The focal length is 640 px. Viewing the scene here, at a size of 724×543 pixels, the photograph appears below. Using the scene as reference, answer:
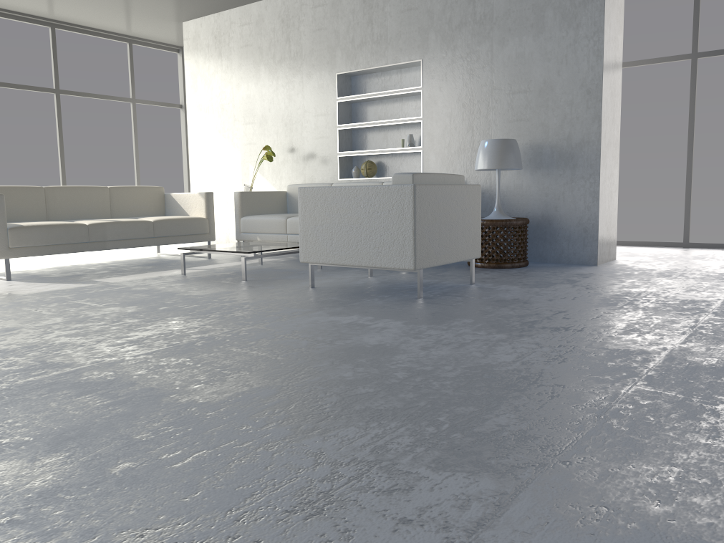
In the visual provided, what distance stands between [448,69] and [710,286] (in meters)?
2.71

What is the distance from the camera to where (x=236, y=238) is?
576cm

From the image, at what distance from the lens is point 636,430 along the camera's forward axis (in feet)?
4.74

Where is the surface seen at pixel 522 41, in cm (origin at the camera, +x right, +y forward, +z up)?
(122, 483, 175)

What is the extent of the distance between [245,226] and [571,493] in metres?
4.80

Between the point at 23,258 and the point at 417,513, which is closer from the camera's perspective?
the point at 417,513

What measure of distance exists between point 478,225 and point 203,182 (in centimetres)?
432

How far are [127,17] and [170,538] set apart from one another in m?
7.07

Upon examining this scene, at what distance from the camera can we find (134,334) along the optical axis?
8.39 feet

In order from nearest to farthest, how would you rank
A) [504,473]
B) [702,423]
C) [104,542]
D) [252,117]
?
[104,542], [504,473], [702,423], [252,117]

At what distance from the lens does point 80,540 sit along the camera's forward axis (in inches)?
40.2

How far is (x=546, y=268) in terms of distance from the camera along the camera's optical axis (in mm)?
4554

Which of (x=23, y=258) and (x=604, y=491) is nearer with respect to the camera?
(x=604, y=491)

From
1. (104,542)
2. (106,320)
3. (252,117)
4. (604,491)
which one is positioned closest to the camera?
(104,542)

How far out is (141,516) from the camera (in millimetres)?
1095

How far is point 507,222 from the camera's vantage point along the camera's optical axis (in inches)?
178

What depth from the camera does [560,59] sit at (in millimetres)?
4675

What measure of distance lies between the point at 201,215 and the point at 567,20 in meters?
3.41

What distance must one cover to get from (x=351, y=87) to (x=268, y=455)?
5.22 m

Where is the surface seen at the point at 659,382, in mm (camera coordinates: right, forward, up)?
(849, 1809, -315)

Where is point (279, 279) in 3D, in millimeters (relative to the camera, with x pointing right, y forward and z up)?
(-540, 4168, -54)

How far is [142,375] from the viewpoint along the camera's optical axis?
6.44ft

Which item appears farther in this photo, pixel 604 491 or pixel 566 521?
pixel 604 491
